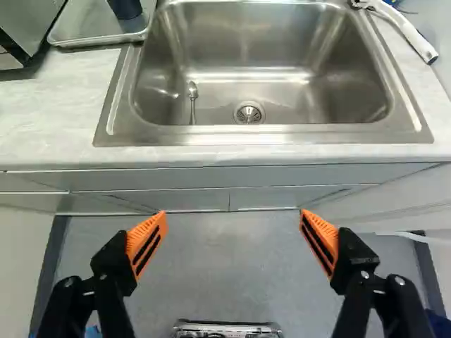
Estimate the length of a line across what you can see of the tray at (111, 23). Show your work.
Real size ≈ 21.9 cm
Edges: (54, 23), (148, 23)
Size in pixels = 148 - 54 = 94 px
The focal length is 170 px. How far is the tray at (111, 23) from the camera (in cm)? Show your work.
Distance from the camera = focal length × real size / size in pixels = 170 × 21.9 / 94 = 39.6 cm
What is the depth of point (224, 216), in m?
1.112
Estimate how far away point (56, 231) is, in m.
1.002
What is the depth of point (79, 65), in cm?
36.4
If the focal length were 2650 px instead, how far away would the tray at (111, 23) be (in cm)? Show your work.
Distance from the camera = focal length × real size / size in pixels = 2650 × 21.9 / 94 = 617.4 cm
